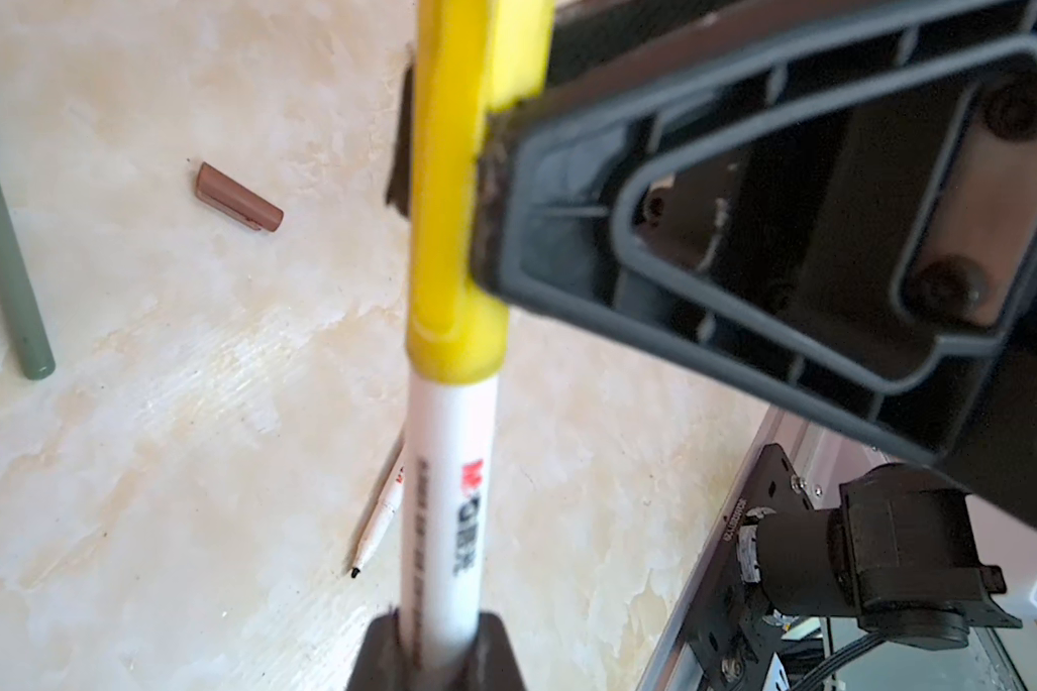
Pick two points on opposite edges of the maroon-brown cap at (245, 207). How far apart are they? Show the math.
Physical span ≈ 4.2 cm
Opposite edges: (195, 176), (278, 228)
Span in the image = √((278 − 195)² + (228 − 176)²) = 98 px
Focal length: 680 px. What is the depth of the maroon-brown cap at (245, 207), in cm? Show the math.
Depth = focal length × physical span / span in the image = 680 × 4.2 / 98 = 29.1 cm
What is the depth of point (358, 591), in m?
0.294
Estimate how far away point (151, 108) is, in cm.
30.4
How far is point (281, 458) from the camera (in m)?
0.291
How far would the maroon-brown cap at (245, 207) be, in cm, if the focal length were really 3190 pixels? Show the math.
Depth = focal length × physical span / span in the image = 3190 × 4.2 / 98 = 136.7 cm
